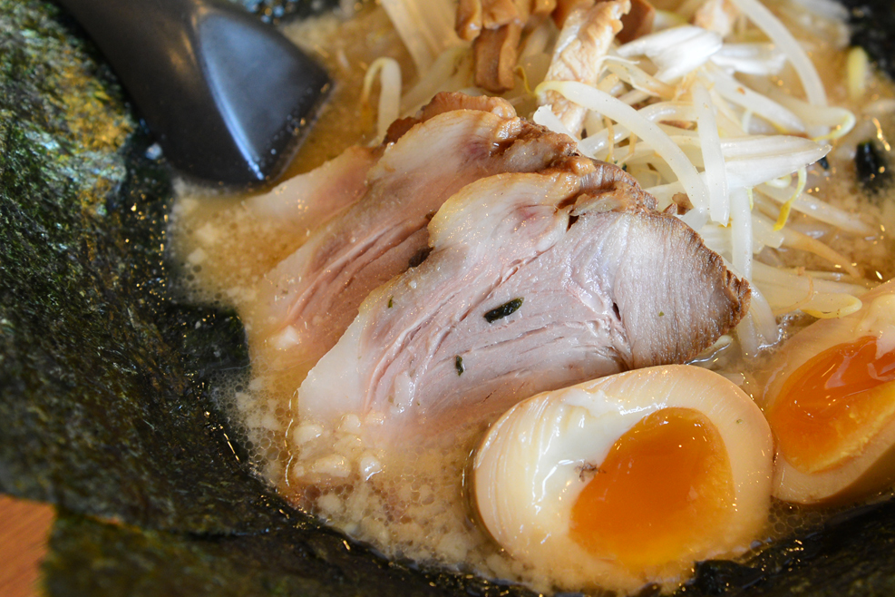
The soft boiled egg half at (625, 478), length end to end? Answer in a sentence. The maximum extent of the soft boiled egg half at (625, 478) is roughly 4.7 cm.
How far are the chashu pork slice at (510, 317) and the roasted seaweed square at (64, 277) from each other? Answer in a sentence. Between the chashu pork slice at (510, 317) and the roasted seaweed square at (64, 277), the distance is 7.5 cm.
Not the pixel distance, the real one: how far is the soft boiled egg half at (625, 478) from the egg yolk at (841, 402)? Answer in a sentence. The direct distance between the soft boiled egg half at (625, 478) and the egg yolk at (841, 402) works out to 3.8 cm.
